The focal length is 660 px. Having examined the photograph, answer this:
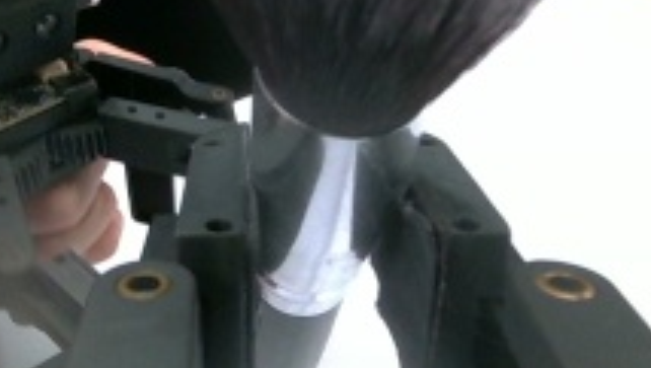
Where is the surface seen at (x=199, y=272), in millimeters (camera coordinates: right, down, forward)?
(-15, 10, 75)

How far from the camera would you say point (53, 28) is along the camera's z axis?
210 millimetres

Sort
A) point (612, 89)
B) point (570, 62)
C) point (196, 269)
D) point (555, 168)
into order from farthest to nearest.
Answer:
1. point (570, 62)
2. point (612, 89)
3. point (555, 168)
4. point (196, 269)

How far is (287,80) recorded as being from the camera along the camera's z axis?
71 mm

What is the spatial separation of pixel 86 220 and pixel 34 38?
7.8 cm

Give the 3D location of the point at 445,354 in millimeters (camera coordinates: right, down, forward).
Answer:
(14, 20, 80)

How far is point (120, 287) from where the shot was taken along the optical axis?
2.77 inches

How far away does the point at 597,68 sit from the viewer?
0.42 m

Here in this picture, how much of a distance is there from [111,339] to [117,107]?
16.7 cm

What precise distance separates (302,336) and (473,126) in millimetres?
308

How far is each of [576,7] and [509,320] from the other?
0.49 meters

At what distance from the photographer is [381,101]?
0.233 feet

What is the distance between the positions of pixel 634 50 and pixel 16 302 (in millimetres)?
398

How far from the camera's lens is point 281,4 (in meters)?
0.06

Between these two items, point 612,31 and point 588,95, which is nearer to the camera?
point 588,95

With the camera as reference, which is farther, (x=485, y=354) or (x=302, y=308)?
(x=302, y=308)

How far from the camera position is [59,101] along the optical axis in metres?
0.21

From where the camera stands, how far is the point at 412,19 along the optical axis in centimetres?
6.3

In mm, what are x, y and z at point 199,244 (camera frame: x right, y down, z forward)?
(-14, 7, 74)

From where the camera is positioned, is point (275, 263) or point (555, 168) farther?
point (555, 168)

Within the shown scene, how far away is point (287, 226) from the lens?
0.09 m

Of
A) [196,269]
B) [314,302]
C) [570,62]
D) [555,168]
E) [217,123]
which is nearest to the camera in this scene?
[196,269]

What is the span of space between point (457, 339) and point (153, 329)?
0.118ft
